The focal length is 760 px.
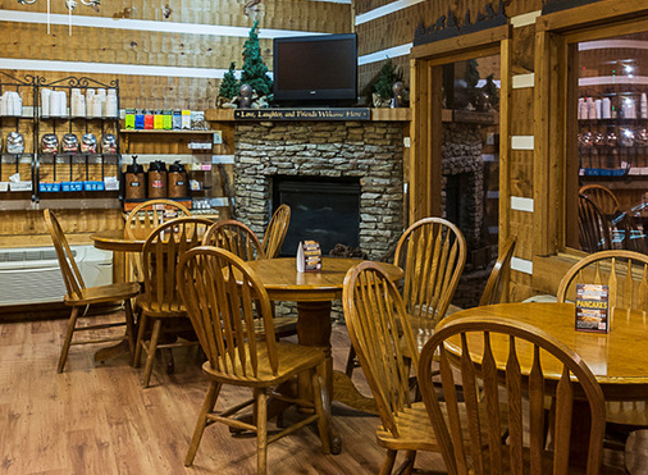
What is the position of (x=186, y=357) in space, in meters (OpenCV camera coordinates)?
(-0.89, 0.78, 5.30)

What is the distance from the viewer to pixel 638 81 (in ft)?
12.4

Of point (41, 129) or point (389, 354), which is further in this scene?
point (41, 129)

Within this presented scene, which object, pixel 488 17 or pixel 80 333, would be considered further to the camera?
pixel 80 333

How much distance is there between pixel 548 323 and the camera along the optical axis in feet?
8.61

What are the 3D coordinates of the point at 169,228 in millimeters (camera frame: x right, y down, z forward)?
(-864, -61, 4528)

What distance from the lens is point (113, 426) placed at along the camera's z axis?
402cm

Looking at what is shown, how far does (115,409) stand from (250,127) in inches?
111

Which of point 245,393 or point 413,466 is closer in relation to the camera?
point 413,466

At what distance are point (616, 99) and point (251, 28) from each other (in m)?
3.86

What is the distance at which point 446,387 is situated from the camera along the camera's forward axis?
187cm

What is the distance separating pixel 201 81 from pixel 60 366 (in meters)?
2.95

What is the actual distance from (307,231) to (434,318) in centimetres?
267

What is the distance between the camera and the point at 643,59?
3.73 m

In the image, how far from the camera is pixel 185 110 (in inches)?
266

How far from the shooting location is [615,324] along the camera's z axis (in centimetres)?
266

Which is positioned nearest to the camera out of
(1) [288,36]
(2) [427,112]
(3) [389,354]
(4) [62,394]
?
(3) [389,354]

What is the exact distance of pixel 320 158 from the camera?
6225 millimetres

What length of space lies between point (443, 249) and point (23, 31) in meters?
4.21

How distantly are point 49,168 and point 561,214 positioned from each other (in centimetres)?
423

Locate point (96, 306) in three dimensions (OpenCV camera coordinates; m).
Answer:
(-1.77, 0.53, 6.41)

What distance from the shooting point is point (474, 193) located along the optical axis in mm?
5667

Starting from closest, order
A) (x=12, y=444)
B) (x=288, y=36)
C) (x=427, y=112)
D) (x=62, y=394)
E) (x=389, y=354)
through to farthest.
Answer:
(x=389, y=354), (x=12, y=444), (x=62, y=394), (x=427, y=112), (x=288, y=36)
